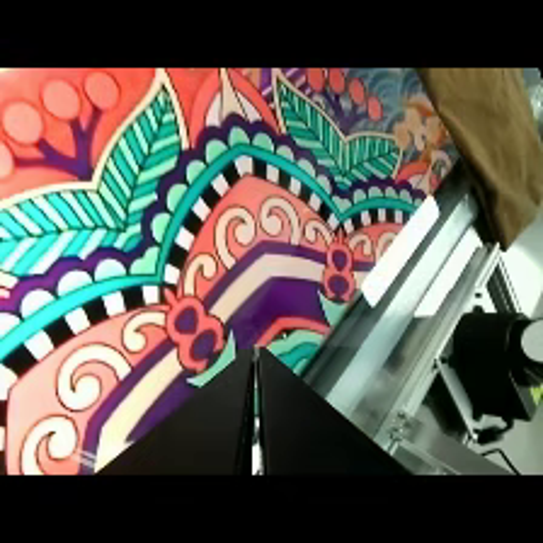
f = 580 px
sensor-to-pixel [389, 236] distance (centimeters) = 74.0
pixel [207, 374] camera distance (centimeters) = 53.9
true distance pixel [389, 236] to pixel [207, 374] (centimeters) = 32.7
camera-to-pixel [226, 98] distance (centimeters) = 57.1
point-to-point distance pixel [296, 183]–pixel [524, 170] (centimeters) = 52.4
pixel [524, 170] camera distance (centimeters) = 96.3
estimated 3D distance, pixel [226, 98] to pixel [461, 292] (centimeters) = 44.0
